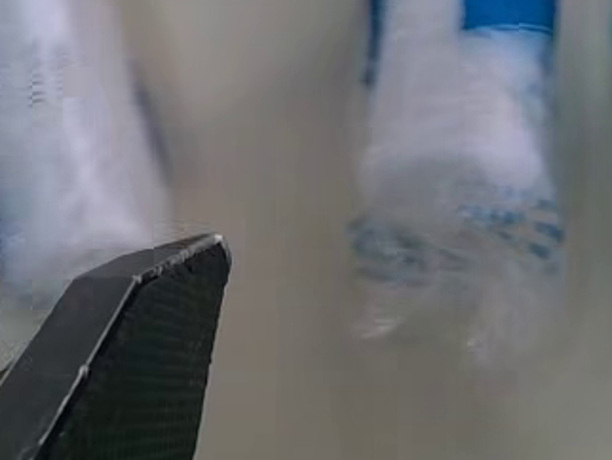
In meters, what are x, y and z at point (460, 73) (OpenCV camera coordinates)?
(0.027, -0.027, 0.127)

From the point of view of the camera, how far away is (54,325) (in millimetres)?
71

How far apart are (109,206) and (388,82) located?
0.053 m

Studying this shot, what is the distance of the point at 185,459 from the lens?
8.5 cm

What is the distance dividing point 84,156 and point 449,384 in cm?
7.4

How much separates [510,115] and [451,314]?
0.121 ft

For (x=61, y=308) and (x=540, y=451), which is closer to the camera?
(x=61, y=308)

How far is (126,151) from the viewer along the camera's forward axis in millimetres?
134

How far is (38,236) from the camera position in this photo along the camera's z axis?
0.128m

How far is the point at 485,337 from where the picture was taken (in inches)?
5.08

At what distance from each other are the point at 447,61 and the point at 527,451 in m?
0.068

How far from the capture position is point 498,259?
131 millimetres

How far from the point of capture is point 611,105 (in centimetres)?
14.3

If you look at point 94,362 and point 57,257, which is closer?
point 94,362

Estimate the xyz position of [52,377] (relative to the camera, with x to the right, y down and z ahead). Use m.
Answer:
(-0.021, 0.012, 0.065)

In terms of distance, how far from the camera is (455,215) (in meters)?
0.126

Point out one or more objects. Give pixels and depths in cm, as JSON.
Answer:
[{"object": "rolls", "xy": [464, 48], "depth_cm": 12.8}]
